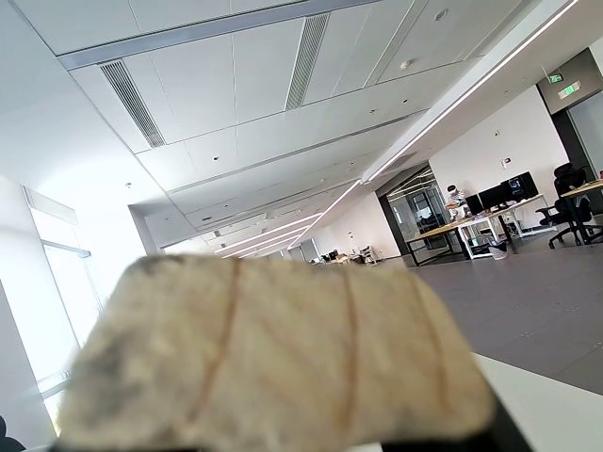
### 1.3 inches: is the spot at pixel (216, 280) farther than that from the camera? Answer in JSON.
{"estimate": true}

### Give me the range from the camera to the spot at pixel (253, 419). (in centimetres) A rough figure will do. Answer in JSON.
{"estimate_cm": 6}

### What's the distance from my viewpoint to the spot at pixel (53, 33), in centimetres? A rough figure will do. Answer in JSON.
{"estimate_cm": 124}

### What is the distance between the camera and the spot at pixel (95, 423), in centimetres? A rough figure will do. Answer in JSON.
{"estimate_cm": 6}

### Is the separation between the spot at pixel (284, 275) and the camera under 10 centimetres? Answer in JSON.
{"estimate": true}

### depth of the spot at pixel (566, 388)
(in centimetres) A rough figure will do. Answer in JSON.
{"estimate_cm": 50}

